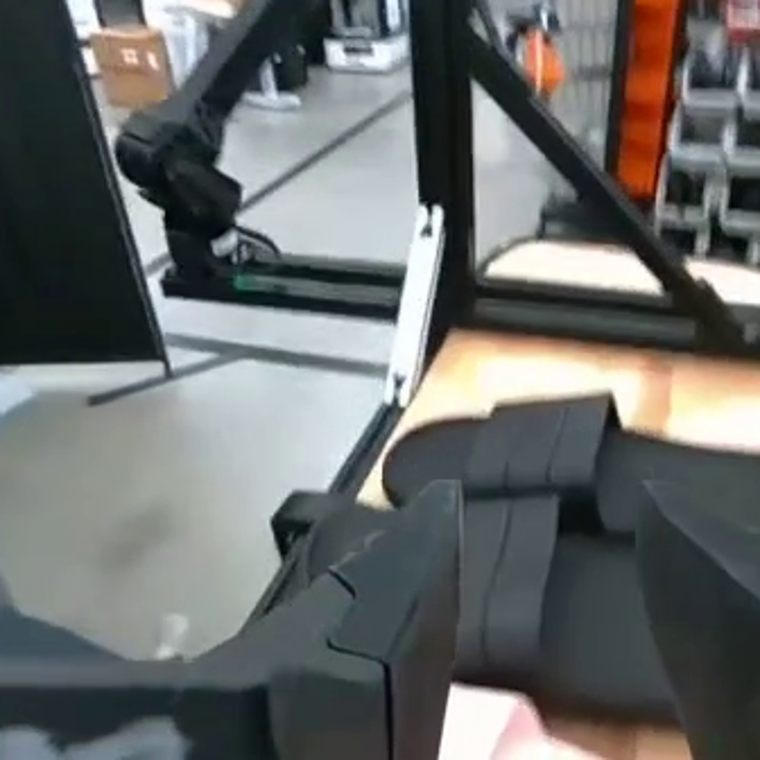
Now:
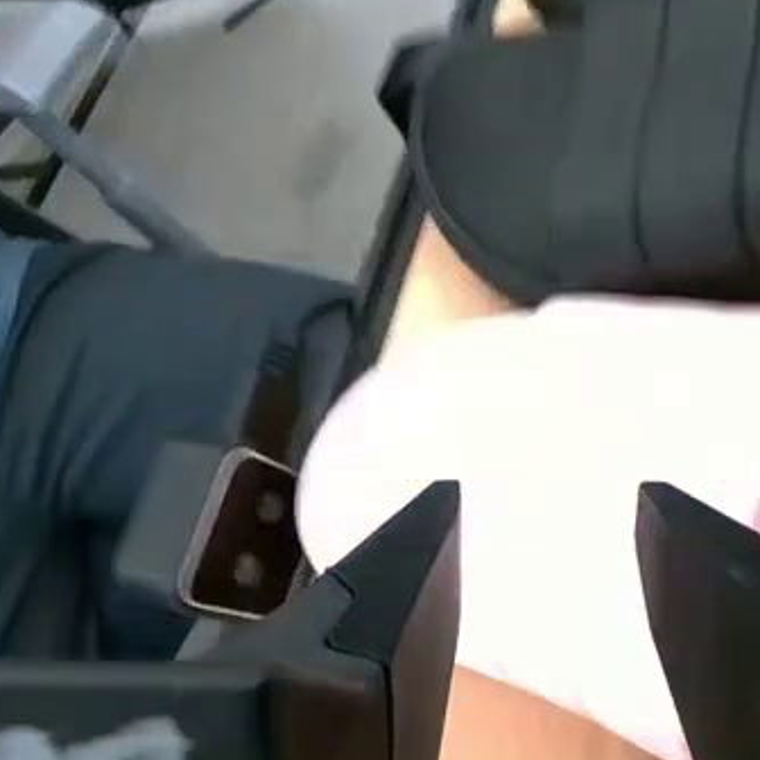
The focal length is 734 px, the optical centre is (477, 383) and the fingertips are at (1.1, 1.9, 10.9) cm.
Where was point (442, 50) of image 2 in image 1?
[326, 504]
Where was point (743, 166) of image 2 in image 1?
[488, 613]
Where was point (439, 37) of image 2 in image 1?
[320, 493]
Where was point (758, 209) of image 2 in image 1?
[493, 637]
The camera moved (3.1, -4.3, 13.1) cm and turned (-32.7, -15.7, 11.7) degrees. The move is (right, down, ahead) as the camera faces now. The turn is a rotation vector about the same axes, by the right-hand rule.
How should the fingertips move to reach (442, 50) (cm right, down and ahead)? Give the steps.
Same point in image 1: (326, 504)
Lens distortion: small
Corrected for the turn = (326, 504) rotated by (32.7, 15.7, -11.7) degrees = (514, 77)
Disparity in x = 514 − 442 = 72 px
Pixels from centre = 514 − 477 = 37 px
Depth = (focal length × move right − pixels from centre × move ahead) / disparity = (734 × 3.1 − 37 × 13.1) / 72 = (2275.4 − 484.7) / 72 = 1790.7 / 72 = 24.9 cm
Right of the camera = (x − centre x) × depth / focal length = (442 − 477) × 24.9 / 734 = -1.2 cm
Down from the camera = (y − centre y) × depth / focal length = (50 − 383) × 24.9 / 734 = -11.3 cm
Offset = (right, down, depth) − fingertips = (-1.2, -11.3, 24.9) − (1.1, 1.9, 10.9) = (-2.3, -13.2, 14.0) cm
Would the fingertips close on that exact spot? no
